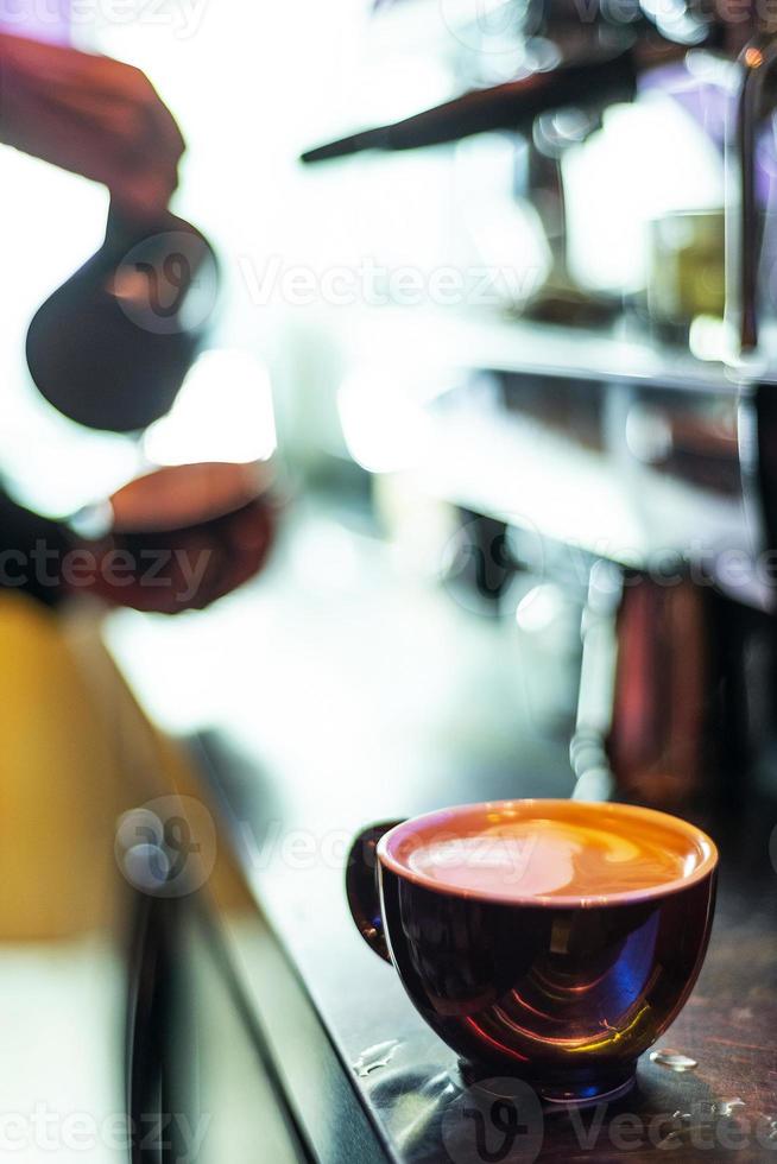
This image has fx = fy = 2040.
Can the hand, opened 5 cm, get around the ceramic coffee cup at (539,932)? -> no
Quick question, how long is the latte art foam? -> ~8.3 cm
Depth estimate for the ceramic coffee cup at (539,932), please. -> ~53.2 cm
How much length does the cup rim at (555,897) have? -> ~9.3 cm
